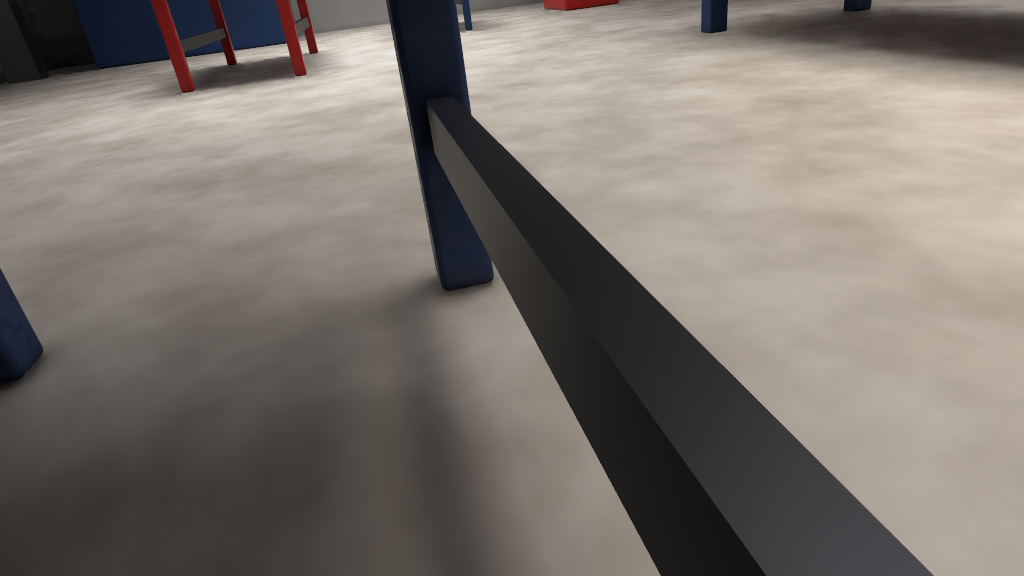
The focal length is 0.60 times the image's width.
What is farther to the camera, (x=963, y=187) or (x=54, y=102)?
(x=54, y=102)

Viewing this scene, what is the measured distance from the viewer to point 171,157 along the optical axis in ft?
5.774

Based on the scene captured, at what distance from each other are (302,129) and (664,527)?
6.369 feet

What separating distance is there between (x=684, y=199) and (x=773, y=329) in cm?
40.7

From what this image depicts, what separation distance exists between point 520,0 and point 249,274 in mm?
7141

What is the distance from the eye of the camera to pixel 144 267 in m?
1.005

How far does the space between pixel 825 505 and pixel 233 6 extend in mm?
6578

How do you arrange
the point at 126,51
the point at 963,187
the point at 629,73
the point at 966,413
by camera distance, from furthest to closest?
the point at 126,51 > the point at 629,73 > the point at 963,187 > the point at 966,413

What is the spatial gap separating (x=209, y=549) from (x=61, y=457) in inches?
9.18

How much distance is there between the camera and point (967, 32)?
2111 mm

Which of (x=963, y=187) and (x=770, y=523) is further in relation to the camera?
(x=963, y=187)

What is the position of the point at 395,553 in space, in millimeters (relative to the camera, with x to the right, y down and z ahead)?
(-82, 188, 441)

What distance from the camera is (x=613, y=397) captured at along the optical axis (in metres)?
0.208

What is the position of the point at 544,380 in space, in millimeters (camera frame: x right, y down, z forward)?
(32, 90, 606)

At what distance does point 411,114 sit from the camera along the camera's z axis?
697mm

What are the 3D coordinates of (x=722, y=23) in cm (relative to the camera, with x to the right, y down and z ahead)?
(96.7, -121.5, 286.7)

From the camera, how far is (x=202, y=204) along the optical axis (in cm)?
129.5

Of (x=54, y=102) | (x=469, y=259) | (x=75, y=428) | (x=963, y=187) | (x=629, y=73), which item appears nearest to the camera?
(x=75, y=428)

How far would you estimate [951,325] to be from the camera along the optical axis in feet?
2.002

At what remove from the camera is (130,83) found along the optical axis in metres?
3.985

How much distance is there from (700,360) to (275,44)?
21.281ft

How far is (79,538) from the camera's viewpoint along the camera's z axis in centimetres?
48.9

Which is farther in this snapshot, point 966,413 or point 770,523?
point 966,413
